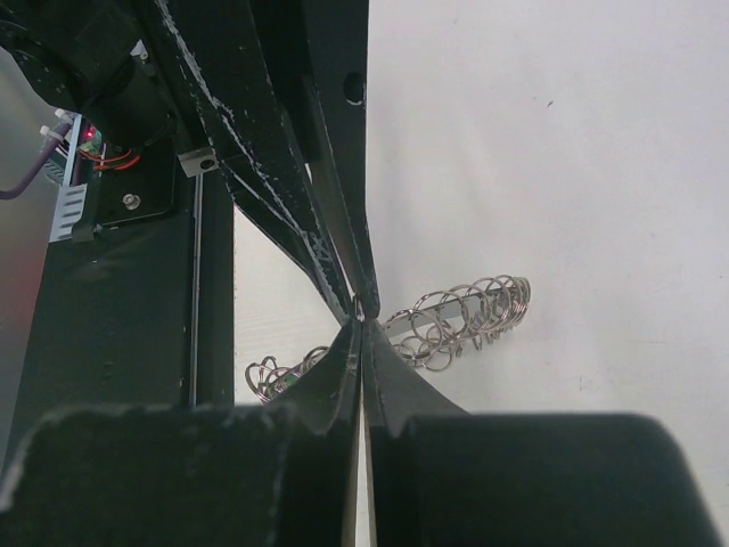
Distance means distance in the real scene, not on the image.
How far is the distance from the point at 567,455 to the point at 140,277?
0.37 m

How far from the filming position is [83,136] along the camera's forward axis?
0.43 metres

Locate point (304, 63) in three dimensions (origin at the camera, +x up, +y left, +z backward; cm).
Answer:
(6.3, 1.8, -12.8)

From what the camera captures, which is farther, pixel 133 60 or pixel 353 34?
pixel 133 60

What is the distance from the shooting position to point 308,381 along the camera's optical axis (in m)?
0.10

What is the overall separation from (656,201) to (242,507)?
36.5cm

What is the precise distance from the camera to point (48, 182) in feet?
1.34

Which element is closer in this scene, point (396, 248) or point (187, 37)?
point (187, 37)

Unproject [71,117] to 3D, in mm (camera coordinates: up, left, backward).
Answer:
(160, 292, -435)

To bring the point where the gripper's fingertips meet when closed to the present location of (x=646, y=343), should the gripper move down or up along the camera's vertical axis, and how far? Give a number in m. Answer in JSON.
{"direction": "down", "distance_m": 0.023}

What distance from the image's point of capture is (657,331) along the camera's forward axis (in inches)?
11.04

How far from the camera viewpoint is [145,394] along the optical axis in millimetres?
310

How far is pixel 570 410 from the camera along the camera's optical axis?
0.884 feet

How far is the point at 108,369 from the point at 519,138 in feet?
1.18

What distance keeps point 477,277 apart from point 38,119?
1.510ft

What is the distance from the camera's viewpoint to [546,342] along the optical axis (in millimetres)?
288

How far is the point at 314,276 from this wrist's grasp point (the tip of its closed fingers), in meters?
0.03

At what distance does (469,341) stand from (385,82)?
246 mm

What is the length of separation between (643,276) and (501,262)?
0.302 feet

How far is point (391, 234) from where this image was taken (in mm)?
334

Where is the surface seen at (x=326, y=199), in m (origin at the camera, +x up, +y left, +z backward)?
(0.027, 0.013, -0.149)

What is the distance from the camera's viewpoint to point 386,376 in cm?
9.6

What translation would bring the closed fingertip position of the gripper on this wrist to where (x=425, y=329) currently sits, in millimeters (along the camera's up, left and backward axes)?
(-16, -41, -147)

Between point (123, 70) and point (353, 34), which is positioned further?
point (123, 70)

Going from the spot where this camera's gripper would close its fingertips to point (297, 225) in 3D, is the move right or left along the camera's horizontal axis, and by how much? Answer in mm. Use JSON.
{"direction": "left", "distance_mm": 21}

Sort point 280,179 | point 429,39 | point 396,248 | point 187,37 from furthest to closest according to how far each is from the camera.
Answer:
point 429,39 → point 396,248 → point 280,179 → point 187,37

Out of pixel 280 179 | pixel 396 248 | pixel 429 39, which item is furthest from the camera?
pixel 429 39
